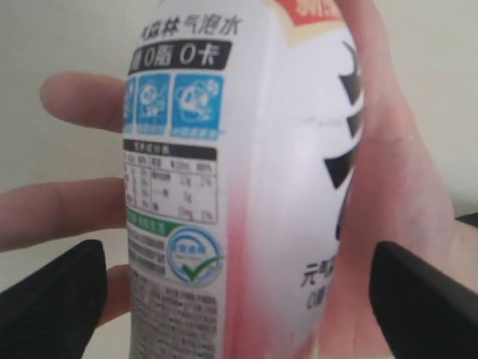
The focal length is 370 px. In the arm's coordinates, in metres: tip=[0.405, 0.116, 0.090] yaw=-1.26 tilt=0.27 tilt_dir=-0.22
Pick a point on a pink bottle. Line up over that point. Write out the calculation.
Pink bottle: at (247, 187)
Where the gripper would land: (242, 268)
Offset right in the picture ≈ -0.007 m
Offset up in the picture ≈ 0.034 m
Picture right, in the arm's axes = (cos(yaw), sin(yaw)) = (cos(-1.26), sin(-1.26)) = (0.306, -0.952)
Picture up, in the arm's axes = (-sin(yaw), cos(yaw)) = (0.952, 0.306)
Move = offset right · picture right + offset up · picture up = -0.007 · (0.306, -0.952) + 0.034 · (0.952, 0.306) = (0.030, 0.017) m
New position = tip + move = (0.405, 0.116) + (0.030, 0.017) = (0.435, 0.133) m
Distance to move = √(0.030² + 0.017²) = 0.034 m
Lined up before moving (within 0.02 m)? 0.034 ≥ 0.02, so no
